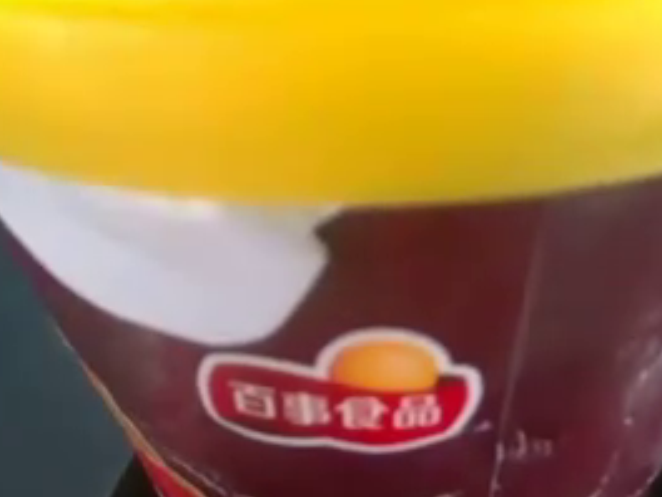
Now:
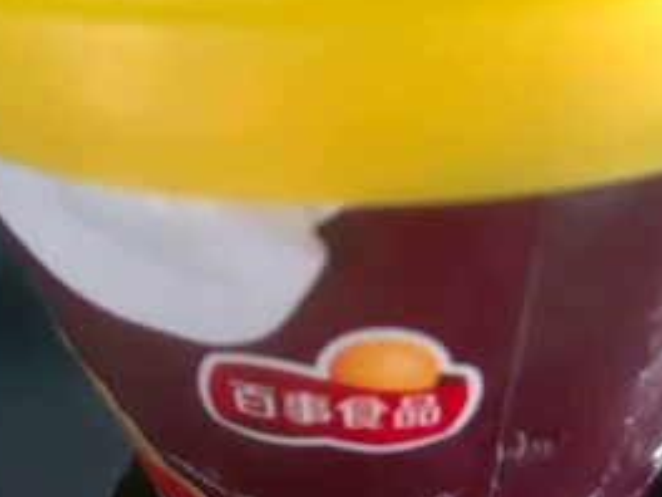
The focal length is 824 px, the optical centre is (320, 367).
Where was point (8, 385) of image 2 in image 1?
[11, 376]
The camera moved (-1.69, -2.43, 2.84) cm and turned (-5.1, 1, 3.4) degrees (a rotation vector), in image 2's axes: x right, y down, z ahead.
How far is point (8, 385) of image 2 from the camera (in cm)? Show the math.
Same point in image 1: (11, 376)
Lens distortion: small
With the camera's turn undone = (11, 376) rotated by (5.1, -1, -3.4) degrees = (-7, 321)
Disparity in y = 321 - 385 = -64 px
Pixels from centre = 321 - 367 = -46 px
Depth = (focal length * move down - pixels from centre * move ahead) / disparity = (824 * (-2.43) - (-46) * 2.84) / (-64) = (-2002.32 - (-130.64)) / (-64) = -1871.68 / (-64) = 29.2 cm
